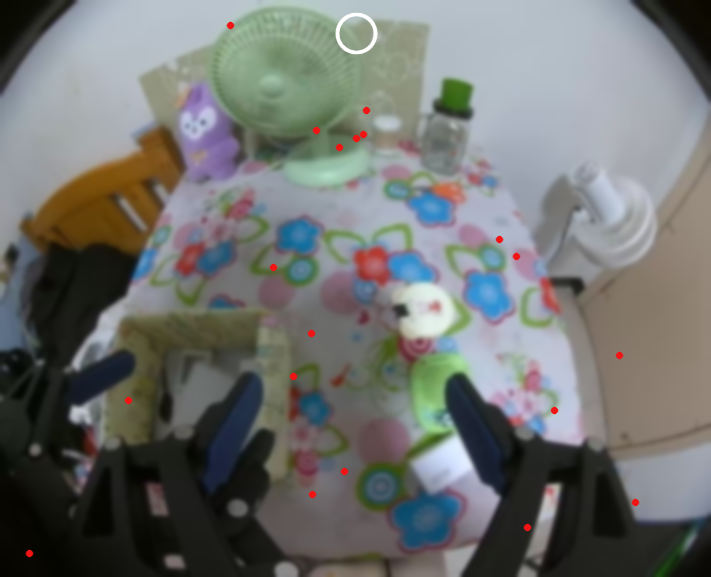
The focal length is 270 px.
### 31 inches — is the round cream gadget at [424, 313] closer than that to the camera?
Yes.

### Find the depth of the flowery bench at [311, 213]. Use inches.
16.4

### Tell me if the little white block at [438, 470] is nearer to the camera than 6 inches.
No.

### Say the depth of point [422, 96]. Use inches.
16.9

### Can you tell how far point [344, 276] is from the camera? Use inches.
14.2

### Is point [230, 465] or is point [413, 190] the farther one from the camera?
point [413, 190]

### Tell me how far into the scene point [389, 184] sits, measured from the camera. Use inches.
17.6

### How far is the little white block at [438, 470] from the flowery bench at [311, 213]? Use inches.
15.5

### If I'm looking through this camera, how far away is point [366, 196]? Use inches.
17.0

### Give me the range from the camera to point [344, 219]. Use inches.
16.0

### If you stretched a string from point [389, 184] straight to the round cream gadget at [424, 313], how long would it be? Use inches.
10.1

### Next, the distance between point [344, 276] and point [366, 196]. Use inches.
6.5

